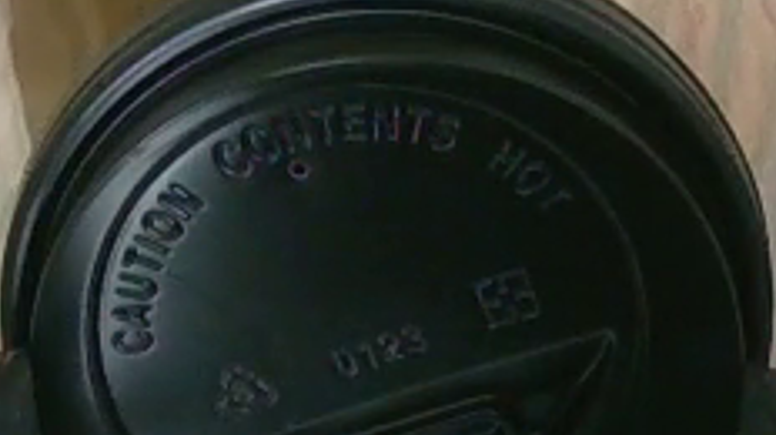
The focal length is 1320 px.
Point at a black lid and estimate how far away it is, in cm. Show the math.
Location: (389, 259)
Edges: (43, 434), (751, 186)
Size in the image = √((751 - 43)² + (434 - 186)²) = 750 px
Real size ≈ 7.9 cm
Distance = focal length · real size / size in the image = 1320 · 7.9 / 750 = 13.9 cm
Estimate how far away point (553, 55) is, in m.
0.13
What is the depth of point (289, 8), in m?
0.13
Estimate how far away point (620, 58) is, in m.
0.13
